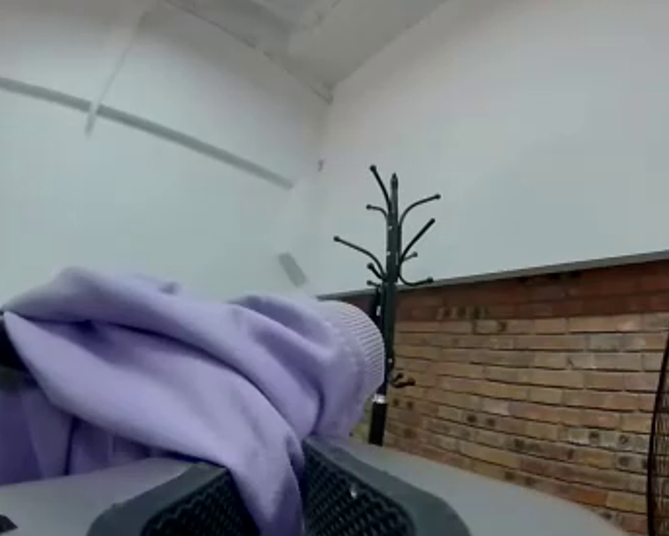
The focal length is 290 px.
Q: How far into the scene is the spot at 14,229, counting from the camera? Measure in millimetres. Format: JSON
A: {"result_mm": 844}
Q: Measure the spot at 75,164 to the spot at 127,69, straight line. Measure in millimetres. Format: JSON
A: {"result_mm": 644}
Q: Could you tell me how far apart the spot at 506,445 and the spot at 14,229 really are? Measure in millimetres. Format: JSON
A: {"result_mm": 2166}
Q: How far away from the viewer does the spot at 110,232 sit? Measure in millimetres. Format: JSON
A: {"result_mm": 1140}
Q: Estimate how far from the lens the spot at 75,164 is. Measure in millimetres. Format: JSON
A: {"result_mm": 1057}
